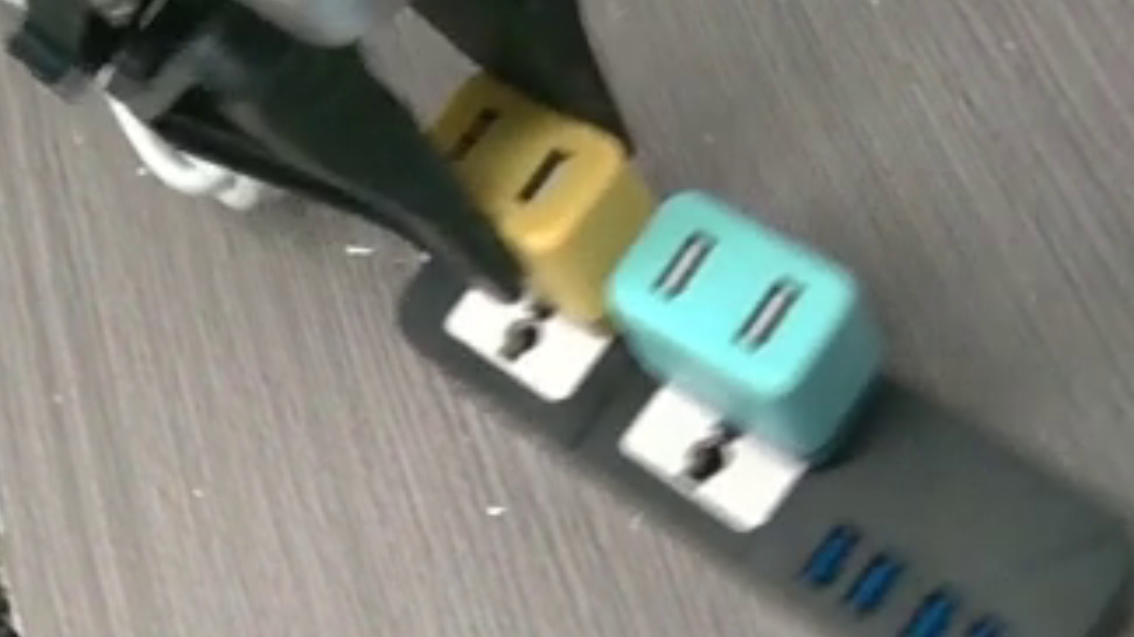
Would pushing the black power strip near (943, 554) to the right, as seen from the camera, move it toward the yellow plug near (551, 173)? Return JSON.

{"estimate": "no"}

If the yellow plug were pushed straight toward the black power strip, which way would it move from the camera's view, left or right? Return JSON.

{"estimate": "right"}

